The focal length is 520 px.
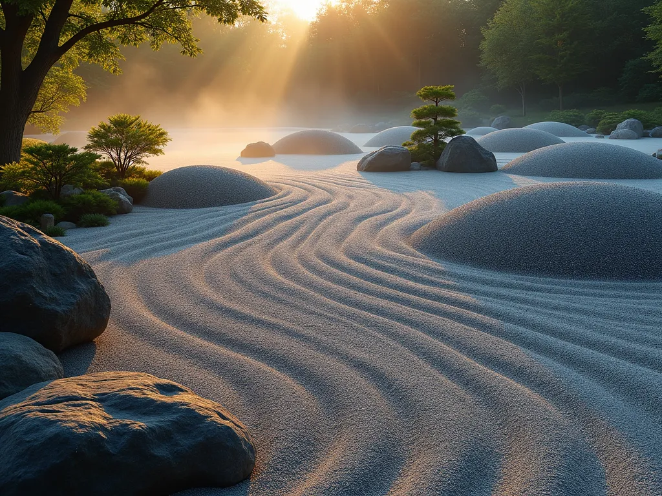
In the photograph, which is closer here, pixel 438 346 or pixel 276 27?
pixel 438 346

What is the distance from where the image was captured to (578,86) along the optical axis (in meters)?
38.8

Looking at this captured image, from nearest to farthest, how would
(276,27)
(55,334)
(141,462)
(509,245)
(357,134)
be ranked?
(141,462) < (55,334) < (509,245) < (357,134) < (276,27)

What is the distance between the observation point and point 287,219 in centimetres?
698

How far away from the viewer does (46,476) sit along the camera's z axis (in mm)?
1627

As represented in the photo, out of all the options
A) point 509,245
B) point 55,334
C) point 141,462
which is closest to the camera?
point 141,462

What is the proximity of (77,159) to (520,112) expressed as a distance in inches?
1379

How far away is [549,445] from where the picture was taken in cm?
221

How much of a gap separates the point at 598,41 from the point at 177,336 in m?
41.8

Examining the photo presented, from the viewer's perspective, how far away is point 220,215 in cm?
725

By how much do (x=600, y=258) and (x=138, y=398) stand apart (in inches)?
159

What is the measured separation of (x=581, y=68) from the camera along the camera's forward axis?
112 feet

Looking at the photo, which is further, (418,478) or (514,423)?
(514,423)

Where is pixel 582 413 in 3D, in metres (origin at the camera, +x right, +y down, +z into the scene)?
(1.19, 0.78, 2.44)

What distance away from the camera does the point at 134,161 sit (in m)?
9.88

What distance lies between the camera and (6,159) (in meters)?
8.84

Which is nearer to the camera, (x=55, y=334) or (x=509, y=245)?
(x=55, y=334)

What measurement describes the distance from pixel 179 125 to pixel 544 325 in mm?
43076

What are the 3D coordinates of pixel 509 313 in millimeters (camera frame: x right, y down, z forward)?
(1258, 463, 3646)

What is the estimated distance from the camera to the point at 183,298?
13.3 feet

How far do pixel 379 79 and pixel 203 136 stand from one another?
85.5 ft

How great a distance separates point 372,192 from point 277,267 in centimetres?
454

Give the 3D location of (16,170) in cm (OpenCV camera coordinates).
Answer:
(-432, -106, 709)
